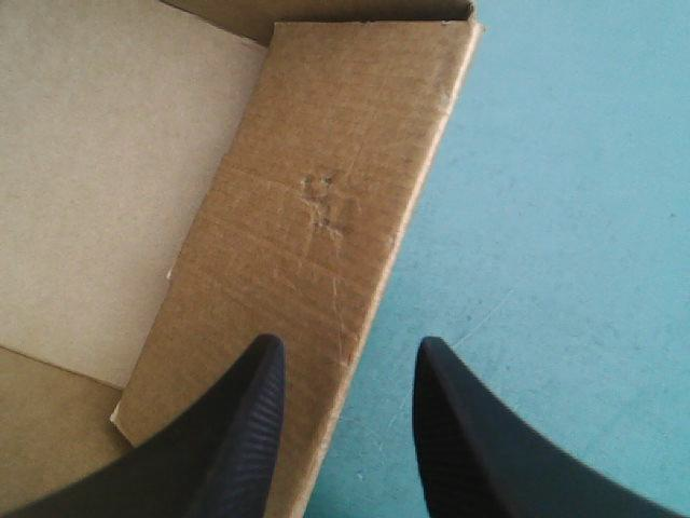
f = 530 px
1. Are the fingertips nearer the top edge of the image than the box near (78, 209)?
no
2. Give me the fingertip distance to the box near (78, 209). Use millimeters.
181 millimeters
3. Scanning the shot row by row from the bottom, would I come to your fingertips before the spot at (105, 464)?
no
